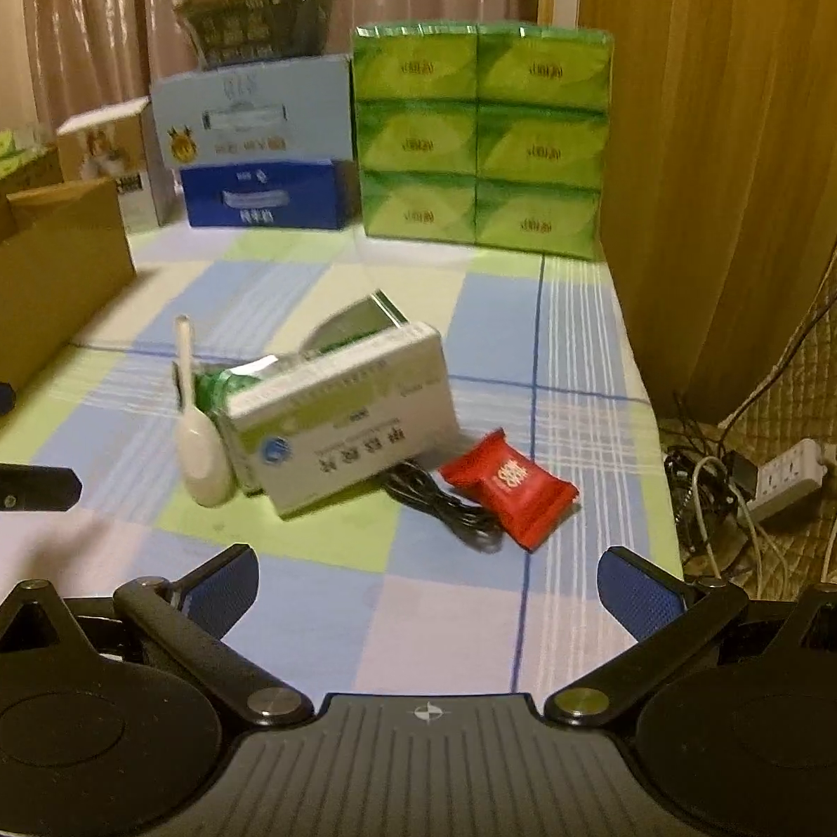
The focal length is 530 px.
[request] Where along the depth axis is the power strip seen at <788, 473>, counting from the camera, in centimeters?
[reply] About 58.2 cm.
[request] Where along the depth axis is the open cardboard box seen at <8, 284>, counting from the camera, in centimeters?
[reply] About 34.0 cm.
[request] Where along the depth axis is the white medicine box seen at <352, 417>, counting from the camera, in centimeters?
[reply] About 27.9 cm.
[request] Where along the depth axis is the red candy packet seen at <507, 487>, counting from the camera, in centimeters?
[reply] About 28.8 cm.
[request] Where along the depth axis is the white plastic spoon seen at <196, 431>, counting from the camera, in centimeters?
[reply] About 29.8 cm.
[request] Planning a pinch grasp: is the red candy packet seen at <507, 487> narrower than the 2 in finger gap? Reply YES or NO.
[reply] YES
